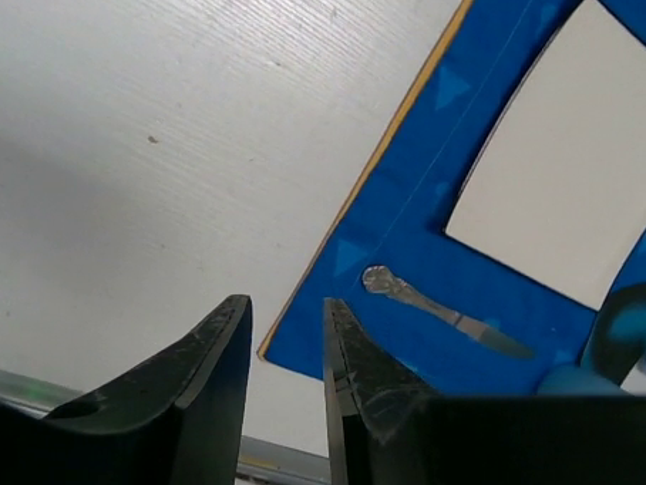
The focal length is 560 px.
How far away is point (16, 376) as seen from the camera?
0.414 meters

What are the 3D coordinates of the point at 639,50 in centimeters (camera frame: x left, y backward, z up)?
(-26.0, -46.5, 15.8)

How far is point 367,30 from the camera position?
0.402 meters

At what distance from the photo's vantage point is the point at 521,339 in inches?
22.19

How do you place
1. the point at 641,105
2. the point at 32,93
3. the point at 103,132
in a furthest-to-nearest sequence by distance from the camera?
1. the point at 641,105
2. the point at 103,132
3. the point at 32,93

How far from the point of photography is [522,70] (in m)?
0.446

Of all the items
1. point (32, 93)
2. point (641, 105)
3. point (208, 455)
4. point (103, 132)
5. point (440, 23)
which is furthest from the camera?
point (641, 105)

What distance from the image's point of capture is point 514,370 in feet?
1.894

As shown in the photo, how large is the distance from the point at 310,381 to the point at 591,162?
1.030ft

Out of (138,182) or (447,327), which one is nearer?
(138,182)

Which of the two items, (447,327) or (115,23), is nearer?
(115,23)

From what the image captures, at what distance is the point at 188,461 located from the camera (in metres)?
0.078

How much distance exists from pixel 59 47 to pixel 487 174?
0.329 meters

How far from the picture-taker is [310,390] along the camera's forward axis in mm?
507

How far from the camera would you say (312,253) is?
455 millimetres

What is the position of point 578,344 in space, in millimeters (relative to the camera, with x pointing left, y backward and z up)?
(-269, -593, -108)

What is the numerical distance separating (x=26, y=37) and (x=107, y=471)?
1.185 ft

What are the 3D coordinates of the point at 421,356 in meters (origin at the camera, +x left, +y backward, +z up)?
(-0.093, -0.530, -0.108)

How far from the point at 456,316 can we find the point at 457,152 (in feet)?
0.518

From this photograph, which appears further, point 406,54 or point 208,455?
point 406,54

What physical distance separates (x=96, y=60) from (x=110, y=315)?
0.608ft

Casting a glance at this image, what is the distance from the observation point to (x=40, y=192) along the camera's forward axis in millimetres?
371

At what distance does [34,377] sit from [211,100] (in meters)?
0.251
